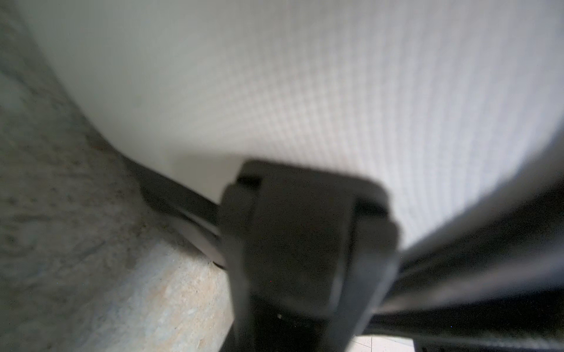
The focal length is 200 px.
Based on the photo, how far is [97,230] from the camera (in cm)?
6.4

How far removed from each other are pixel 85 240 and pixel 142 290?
0.036m

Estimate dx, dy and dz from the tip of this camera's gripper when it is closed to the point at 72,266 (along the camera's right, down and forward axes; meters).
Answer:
(-0.059, -0.028, -0.035)

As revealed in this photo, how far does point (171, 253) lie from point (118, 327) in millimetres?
31

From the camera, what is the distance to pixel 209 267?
13.8 centimetres

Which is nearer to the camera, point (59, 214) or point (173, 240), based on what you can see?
point (59, 214)

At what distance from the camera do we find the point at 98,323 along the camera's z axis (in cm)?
6.9

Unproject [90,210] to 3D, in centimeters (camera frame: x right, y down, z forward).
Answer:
(-5.6, 0.7, 6.1)

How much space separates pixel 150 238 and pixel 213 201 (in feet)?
0.143

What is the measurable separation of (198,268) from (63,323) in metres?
0.069

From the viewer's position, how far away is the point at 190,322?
12.7 centimetres

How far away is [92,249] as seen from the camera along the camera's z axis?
6.3cm

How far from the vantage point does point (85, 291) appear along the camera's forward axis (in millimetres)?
63

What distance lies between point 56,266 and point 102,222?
0.048 ft

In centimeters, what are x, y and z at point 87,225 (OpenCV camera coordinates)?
(-5.7, 1.1, 6.1)

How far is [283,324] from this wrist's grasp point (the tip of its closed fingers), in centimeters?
4.2

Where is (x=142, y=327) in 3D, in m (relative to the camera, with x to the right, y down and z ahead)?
(-0.059, 0.059, 0.089)

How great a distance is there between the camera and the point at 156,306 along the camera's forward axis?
9.5cm

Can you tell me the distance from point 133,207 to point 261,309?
59 mm

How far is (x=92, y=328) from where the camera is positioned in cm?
6.7

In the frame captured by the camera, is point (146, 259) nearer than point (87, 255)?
No

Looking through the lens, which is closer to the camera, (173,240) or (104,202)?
(104,202)

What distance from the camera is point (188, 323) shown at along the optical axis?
0.124 m
